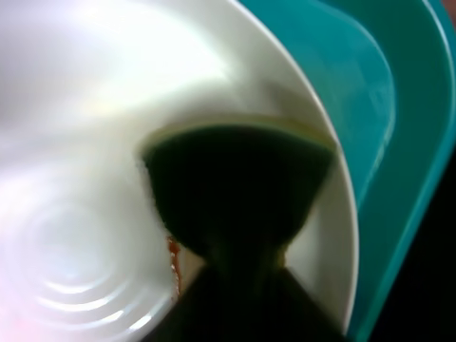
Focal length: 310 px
You're trying to reach the plate at [72, 74]. Move left or right?
A) right
B) left
B
Given the wrist camera frame, should the end effector be moved up or down to point directly at the plate at [72, 74]?
A) down
B) up
B
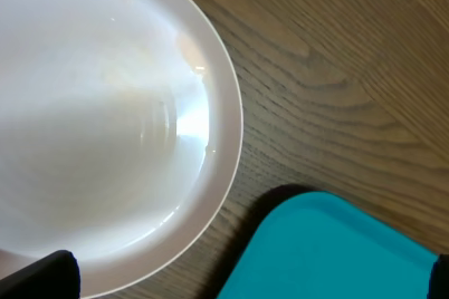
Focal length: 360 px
You're trying to reach the plate at [69, 107]. Move left or right?
A) right
B) left
B
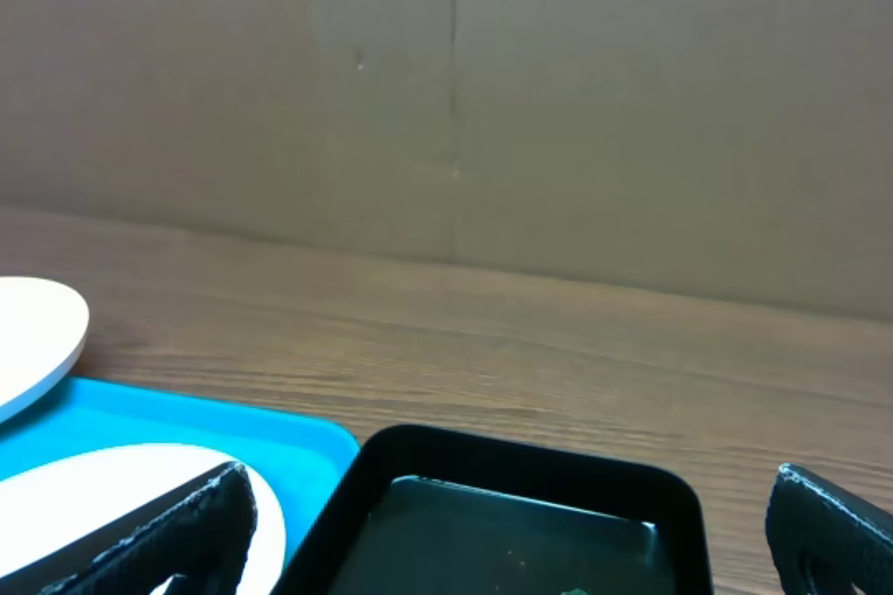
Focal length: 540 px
You're trying to reach the smeared white plate at [58, 501]. Move left or right?
A) left
B) right
A
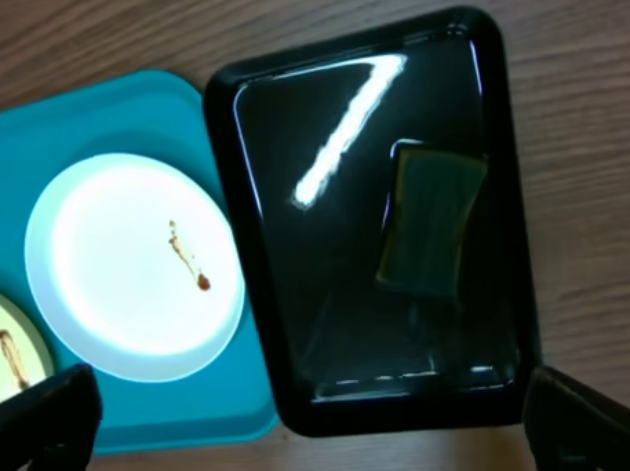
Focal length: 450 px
You're trying to reach the black tray at [361, 128]. Move left or right?
A) left
B) right
B
